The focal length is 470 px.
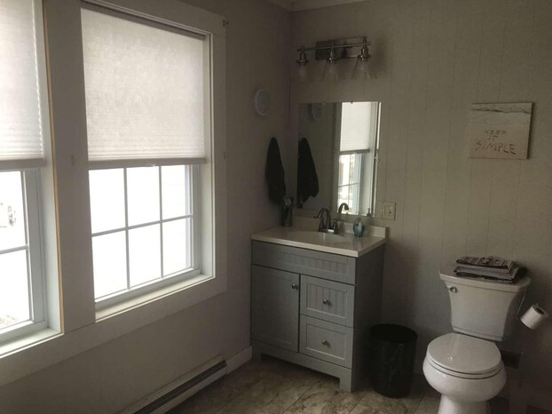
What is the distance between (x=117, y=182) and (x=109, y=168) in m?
0.13

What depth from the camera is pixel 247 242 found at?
3064mm

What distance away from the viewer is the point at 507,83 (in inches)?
102

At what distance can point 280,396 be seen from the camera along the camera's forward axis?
2.76 m

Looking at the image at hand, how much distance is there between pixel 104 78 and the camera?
207 centimetres

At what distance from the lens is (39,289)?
2.00m

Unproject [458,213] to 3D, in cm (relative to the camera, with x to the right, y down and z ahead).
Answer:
(109, 4, 280)

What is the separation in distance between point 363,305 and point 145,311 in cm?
128

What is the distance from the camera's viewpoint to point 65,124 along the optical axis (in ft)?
6.27

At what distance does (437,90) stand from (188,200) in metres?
1.61

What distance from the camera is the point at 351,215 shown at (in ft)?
10.4

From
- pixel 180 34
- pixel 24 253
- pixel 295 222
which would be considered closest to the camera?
pixel 24 253

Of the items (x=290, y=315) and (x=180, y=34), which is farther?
(x=290, y=315)

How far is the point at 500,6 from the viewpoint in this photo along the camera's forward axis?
256cm

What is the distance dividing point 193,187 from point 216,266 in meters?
0.50

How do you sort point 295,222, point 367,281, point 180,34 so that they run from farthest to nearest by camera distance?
point 295,222 > point 367,281 > point 180,34

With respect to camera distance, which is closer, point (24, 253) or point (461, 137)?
point (24, 253)

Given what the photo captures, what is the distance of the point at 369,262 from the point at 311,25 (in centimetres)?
164

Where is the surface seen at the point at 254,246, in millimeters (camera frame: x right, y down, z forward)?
(-143, 260, 3079)

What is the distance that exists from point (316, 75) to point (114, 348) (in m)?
2.12

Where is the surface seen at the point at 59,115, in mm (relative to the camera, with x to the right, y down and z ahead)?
(-875, -368, 1890)

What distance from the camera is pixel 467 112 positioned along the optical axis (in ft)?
8.87
